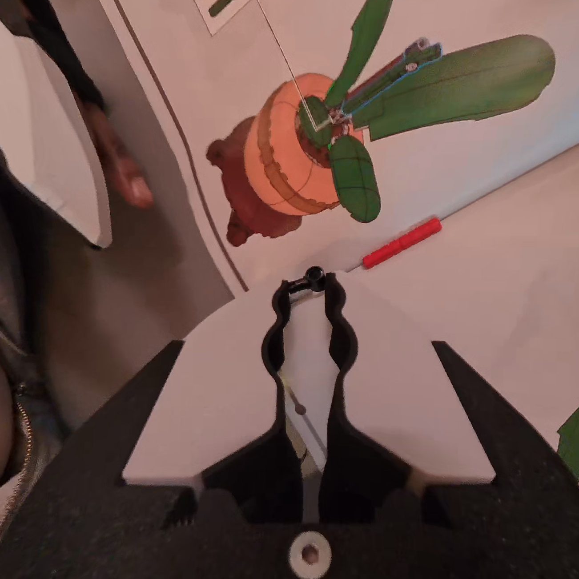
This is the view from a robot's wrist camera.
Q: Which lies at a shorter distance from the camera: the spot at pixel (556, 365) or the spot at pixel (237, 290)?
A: the spot at pixel (556, 365)
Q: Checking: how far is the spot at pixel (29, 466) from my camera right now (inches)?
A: 7.1 inches
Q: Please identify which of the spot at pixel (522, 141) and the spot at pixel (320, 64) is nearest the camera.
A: the spot at pixel (522, 141)
